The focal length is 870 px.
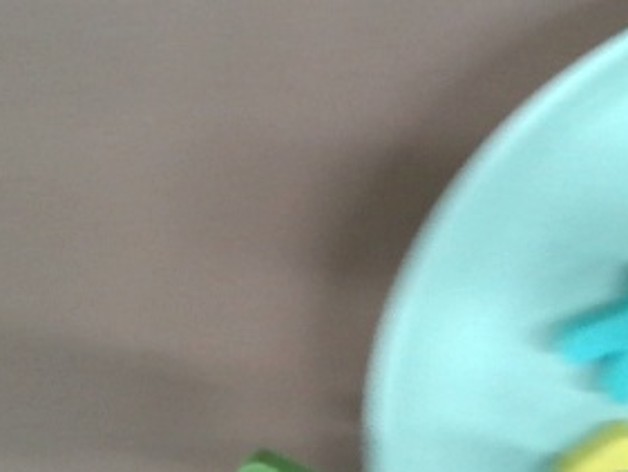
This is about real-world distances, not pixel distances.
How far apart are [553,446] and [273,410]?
7.0 centimetres

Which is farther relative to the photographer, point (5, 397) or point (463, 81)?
point (5, 397)

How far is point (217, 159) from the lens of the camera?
0.649 feet

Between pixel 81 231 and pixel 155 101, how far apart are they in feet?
0.116

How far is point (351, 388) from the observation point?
213mm

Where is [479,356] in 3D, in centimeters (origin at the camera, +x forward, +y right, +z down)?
(19.9, 3.9, 2.8)

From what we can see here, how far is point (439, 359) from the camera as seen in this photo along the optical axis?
0.192 m

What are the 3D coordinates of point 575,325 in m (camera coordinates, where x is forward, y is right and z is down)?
(0.197, 0.061, 0.021)

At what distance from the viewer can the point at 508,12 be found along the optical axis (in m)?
0.184

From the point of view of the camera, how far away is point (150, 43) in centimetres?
19.1

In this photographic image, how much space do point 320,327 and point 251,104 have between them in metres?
0.055

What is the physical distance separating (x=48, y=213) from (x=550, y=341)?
0.120 m

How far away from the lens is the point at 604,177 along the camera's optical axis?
0.186 meters

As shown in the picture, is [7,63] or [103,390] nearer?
[7,63]

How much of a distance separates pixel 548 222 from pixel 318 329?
0.198 ft

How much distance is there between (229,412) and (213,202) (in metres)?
0.054

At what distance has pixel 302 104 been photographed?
0.633 ft

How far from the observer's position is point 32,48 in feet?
0.633

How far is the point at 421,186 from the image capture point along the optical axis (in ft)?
0.646

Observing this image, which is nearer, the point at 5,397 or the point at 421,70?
the point at 421,70

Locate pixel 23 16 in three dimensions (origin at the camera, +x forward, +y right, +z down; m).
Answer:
(0.191, -0.062, -0.047)
